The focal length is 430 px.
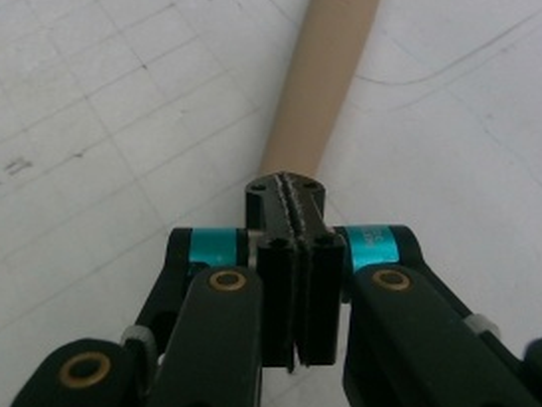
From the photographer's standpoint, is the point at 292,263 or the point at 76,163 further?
the point at 76,163

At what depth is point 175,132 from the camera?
14.4 cm

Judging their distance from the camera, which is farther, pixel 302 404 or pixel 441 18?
pixel 441 18

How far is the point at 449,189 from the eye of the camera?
14.0 cm

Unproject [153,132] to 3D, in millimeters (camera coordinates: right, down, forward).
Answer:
(-40, -24, 144)

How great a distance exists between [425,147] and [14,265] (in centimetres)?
13.5

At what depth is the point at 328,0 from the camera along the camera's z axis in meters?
0.159

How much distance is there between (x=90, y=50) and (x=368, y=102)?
103 mm

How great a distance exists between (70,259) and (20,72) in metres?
0.076

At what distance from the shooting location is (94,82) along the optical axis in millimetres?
150

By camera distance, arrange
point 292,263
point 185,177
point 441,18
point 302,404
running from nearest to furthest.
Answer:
point 292,263, point 302,404, point 185,177, point 441,18

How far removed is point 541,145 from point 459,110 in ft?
0.090

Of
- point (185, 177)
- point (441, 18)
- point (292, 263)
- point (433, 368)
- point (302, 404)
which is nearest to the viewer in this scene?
point (433, 368)

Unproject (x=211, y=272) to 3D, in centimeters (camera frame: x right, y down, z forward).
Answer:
(-1.0, 1.1, 6.9)

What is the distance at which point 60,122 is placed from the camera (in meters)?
0.144

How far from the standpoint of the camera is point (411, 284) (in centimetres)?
6.8

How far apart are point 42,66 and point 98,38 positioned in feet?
0.075

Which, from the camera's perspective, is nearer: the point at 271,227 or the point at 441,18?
the point at 271,227

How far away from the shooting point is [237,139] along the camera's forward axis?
14.3cm

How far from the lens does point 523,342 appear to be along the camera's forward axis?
12.4cm

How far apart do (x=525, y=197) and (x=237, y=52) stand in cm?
10.6

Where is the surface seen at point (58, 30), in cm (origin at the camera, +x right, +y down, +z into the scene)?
(-8.2, -6.7, 15.8)

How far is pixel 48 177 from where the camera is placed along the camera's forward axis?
136mm
